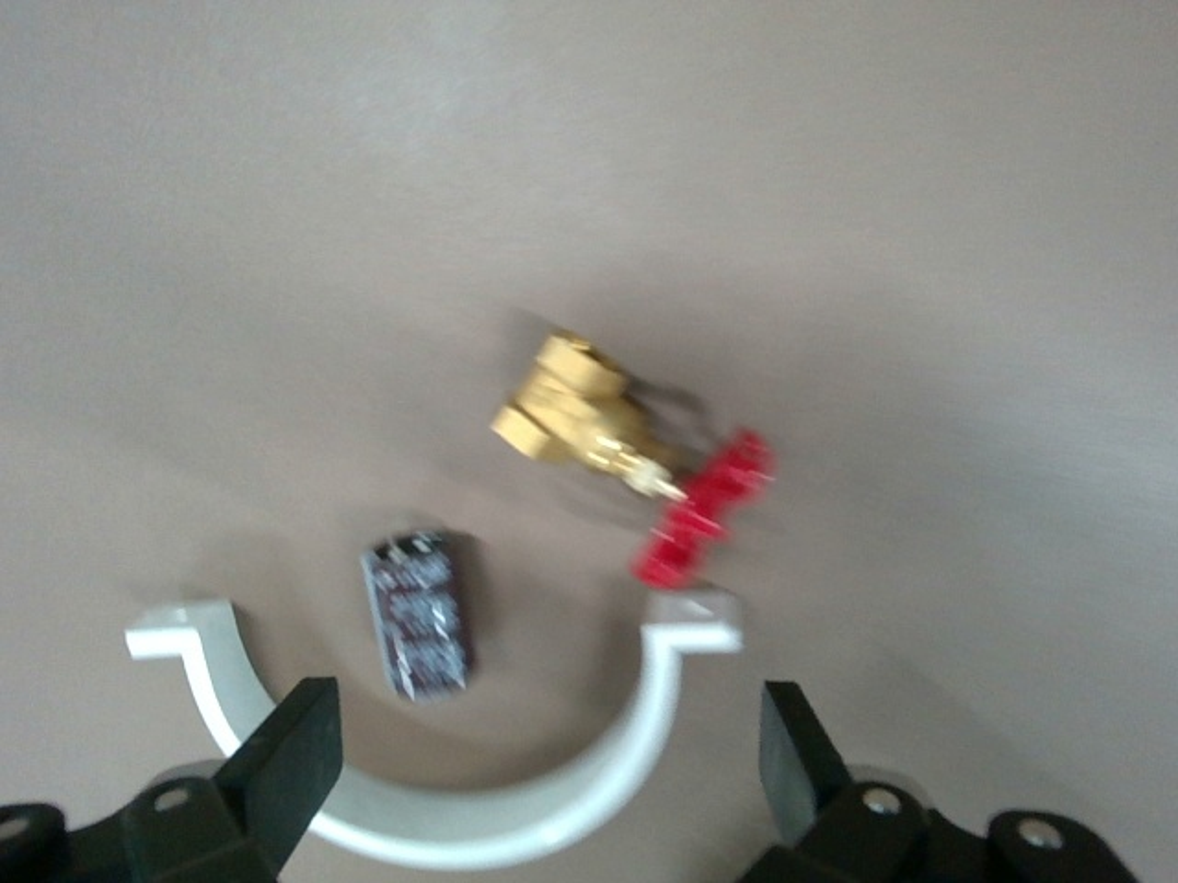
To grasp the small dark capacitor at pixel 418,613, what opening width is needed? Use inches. 1.1 inches.
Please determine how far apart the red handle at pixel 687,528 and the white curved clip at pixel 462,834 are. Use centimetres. 14.9 centimetres.
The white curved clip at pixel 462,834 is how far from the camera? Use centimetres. 24.8 centimetres.
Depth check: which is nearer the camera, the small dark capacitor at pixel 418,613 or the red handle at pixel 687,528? The red handle.
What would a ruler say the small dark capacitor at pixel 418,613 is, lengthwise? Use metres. 0.052 metres.
